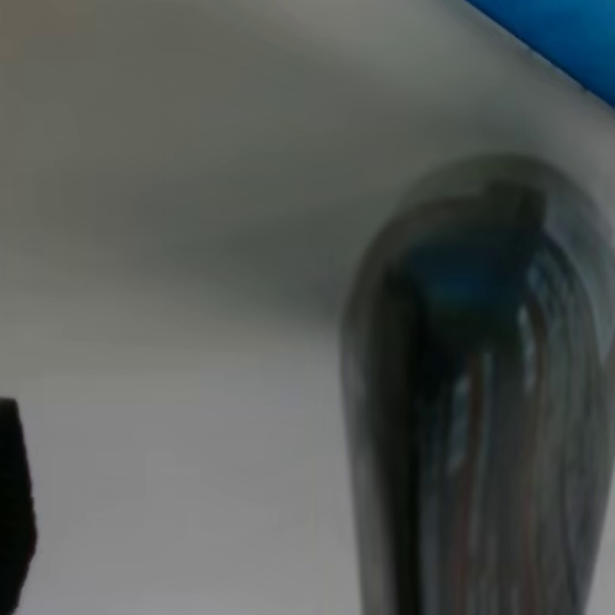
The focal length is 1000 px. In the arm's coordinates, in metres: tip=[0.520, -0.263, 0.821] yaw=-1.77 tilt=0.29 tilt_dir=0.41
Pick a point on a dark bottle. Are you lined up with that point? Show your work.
Dark bottle: at (487, 364)
Spot straight below the gripper: (481, 311)
Error right in the picture ≈ 0.009 m
Error up in the picture ≈ 0.023 m (measured in the arm's xy plane; from this camera angle, the point appears below the landing spot)
Picture right, in the arm's axes = (cos(yaw), sin(yaw)) = (cos(-1.77), sin(-1.77)) = (-0.198, -0.980)
Picture up, in the arm's axes = (-sin(yaw), cos(yaw)) = (0.980, -0.198)
Move = error right * picture right + error up * picture up = 0.009 * (-0.198, -0.980) + 0.023 * (0.980, -0.198) = (0.021, -0.013) m
New position = tip + move = (0.520, -0.263) + (0.021, -0.013) = (0.541, -0.276) m
Distance to move = sqrt(0.021^2 + (-0.013)^2) = 0.025 m
Lined up (within 0.02 m)? 0.025 >= 0.02, so no
